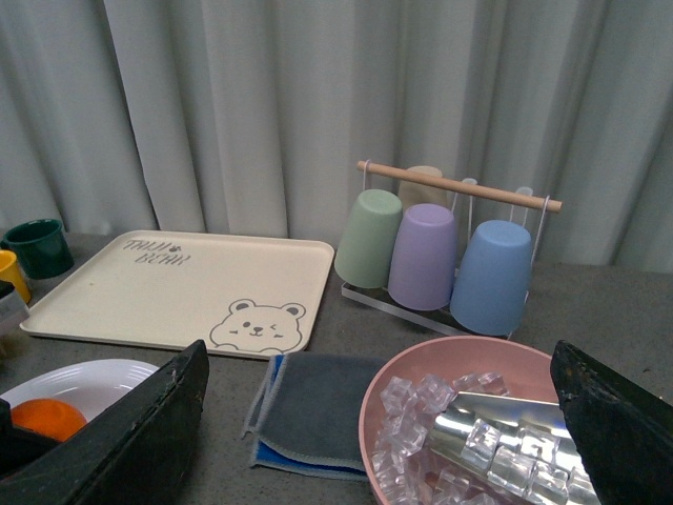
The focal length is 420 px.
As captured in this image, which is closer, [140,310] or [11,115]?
[140,310]

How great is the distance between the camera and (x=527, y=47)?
0.555 m

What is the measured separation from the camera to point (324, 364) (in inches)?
18.00

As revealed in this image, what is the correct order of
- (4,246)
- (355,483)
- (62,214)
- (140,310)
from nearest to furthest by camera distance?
(355,483) → (140,310) → (4,246) → (62,214)

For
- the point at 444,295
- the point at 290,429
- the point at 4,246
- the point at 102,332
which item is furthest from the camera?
the point at 4,246

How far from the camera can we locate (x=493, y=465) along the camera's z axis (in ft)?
0.959

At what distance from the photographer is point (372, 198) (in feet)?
1.618

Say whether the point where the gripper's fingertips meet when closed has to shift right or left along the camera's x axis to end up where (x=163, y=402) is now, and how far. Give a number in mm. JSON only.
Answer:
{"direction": "left", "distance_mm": 40}

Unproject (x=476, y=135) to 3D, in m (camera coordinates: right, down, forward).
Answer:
(0.210, -0.184, 0.626)

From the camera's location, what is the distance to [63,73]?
0.598 meters

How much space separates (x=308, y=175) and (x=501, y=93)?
30.8 centimetres

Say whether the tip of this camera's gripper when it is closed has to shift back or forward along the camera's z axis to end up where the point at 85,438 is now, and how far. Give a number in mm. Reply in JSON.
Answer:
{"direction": "back", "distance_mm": 32}

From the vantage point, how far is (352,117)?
1.917ft

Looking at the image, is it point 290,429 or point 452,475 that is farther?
point 290,429

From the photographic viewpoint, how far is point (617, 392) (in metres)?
0.079

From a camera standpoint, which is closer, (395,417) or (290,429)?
(395,417)

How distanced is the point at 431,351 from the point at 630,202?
47.2cm

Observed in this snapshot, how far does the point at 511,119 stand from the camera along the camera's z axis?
608 millimetres

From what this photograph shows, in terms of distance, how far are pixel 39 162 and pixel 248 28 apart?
0.455m

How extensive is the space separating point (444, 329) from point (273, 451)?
25.5 centimetres

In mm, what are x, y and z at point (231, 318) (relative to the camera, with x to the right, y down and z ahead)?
(-140, 81, 558)

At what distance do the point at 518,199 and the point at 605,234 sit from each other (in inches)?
11.54

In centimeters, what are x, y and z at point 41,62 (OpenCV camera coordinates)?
(-43.5, -28.7, 61.0)

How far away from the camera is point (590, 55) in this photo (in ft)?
1.843

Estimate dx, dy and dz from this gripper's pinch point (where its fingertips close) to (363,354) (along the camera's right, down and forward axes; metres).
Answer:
(0.023, 0.093, 0.402)

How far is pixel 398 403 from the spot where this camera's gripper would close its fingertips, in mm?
257

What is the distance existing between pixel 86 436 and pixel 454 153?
0.605 m
